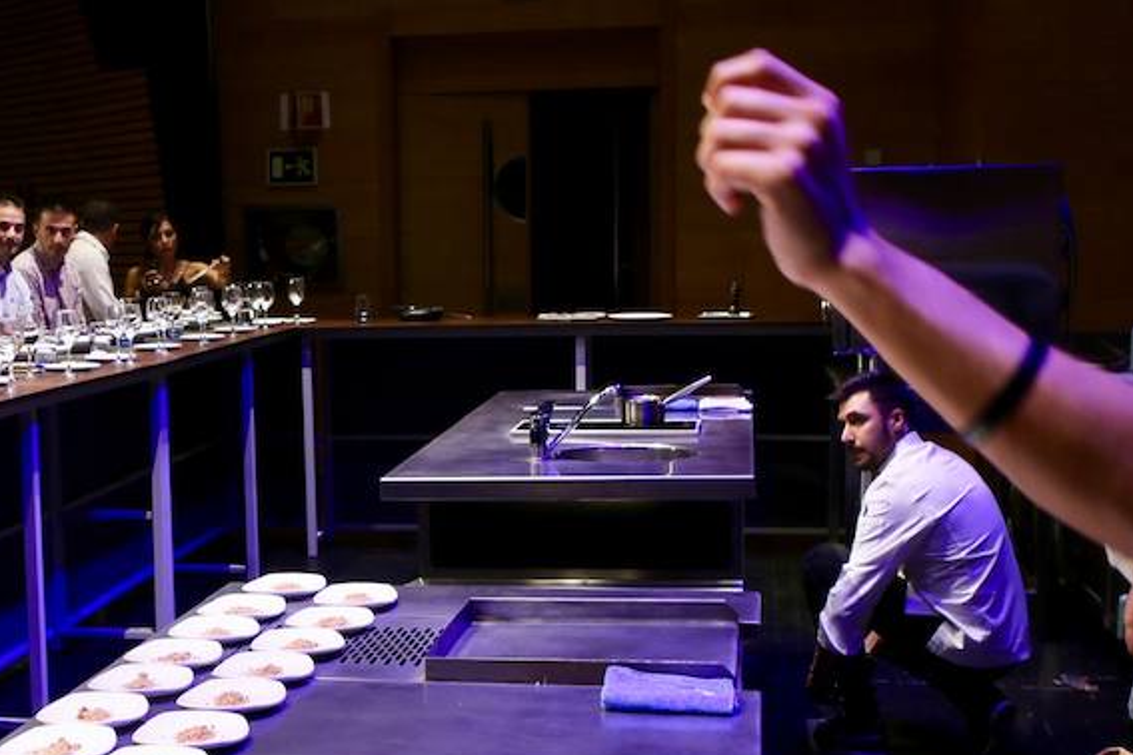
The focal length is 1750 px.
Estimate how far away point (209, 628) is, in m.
2.670
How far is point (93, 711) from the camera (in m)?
2.180
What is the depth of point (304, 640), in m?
2.562
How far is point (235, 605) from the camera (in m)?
2.837
